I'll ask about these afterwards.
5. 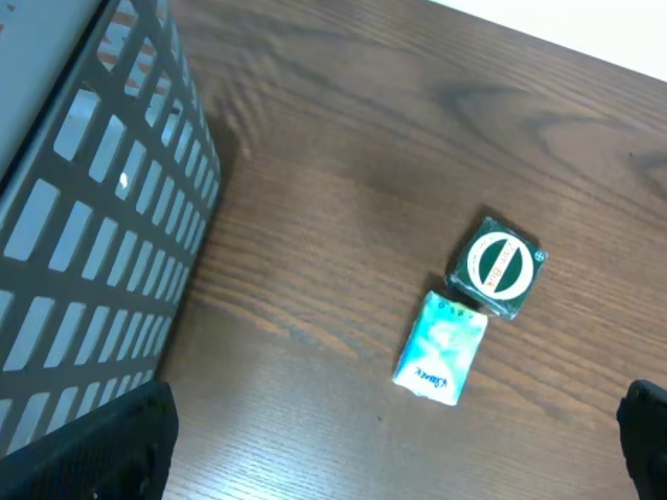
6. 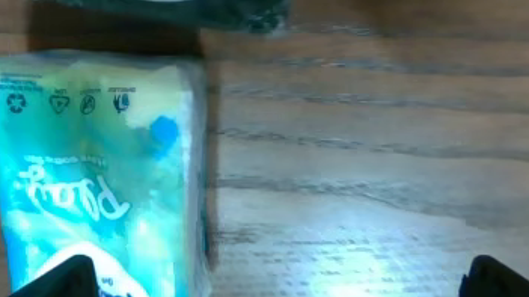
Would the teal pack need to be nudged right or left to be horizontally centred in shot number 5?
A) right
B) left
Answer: B) left
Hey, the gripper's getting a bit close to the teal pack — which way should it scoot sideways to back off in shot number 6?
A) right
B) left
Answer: A) right
